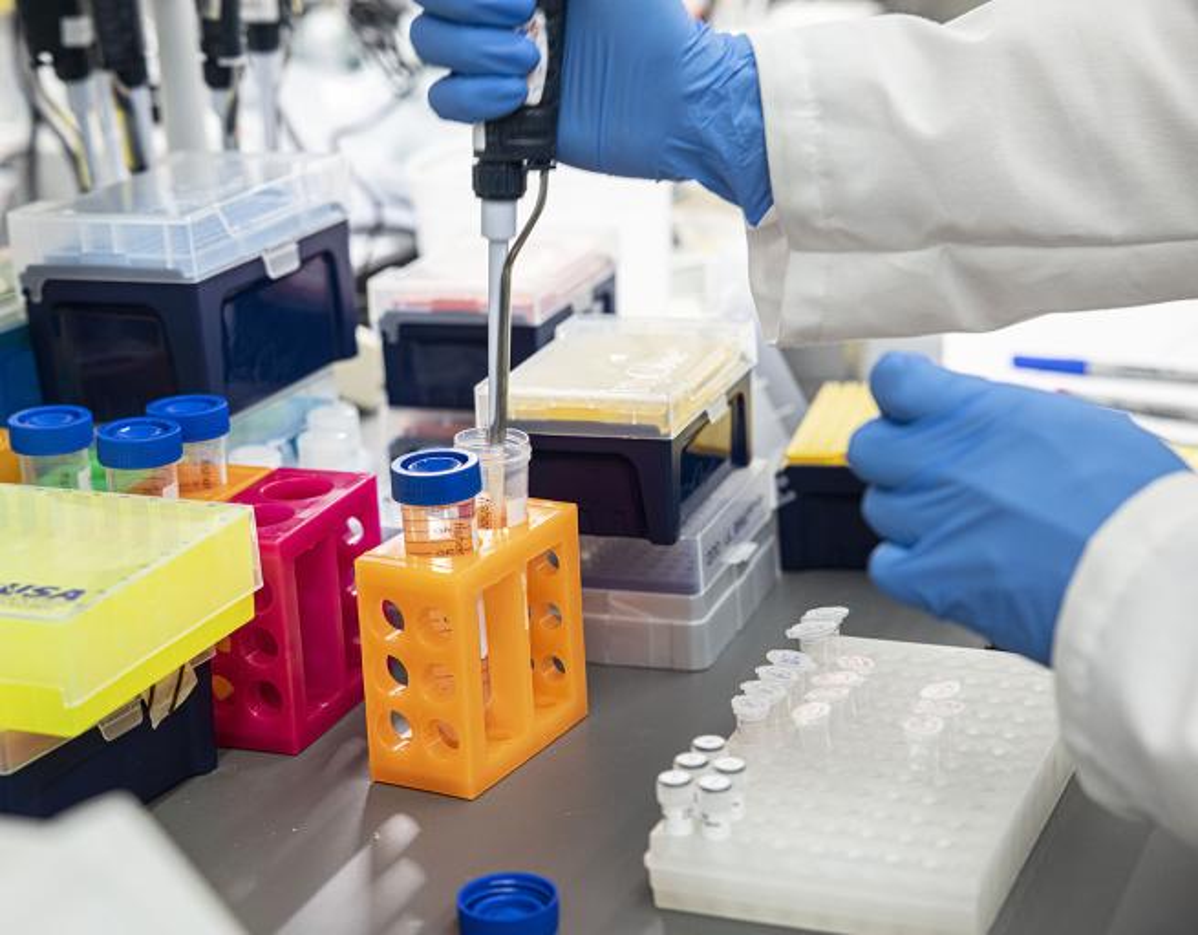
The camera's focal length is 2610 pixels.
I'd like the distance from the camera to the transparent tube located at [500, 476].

962 millimetres

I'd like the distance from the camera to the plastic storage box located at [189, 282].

1042 millimetres

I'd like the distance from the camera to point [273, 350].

1097 millimetres

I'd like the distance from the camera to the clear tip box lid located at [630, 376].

1040 millimetres

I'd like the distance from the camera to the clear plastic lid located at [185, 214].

1058 millimetres

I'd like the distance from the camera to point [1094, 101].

977 millimetres

